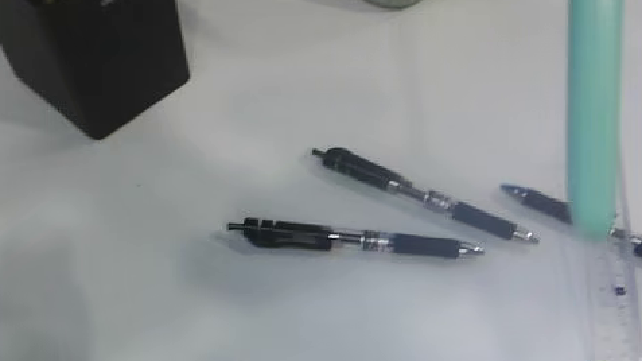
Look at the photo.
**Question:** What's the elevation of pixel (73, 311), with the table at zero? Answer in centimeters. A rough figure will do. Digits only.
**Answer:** 0

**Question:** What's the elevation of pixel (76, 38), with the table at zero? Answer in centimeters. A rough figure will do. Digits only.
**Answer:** 7

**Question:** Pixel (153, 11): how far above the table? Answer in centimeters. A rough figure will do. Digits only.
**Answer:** 7

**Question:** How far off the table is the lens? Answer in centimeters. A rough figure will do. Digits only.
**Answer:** 33

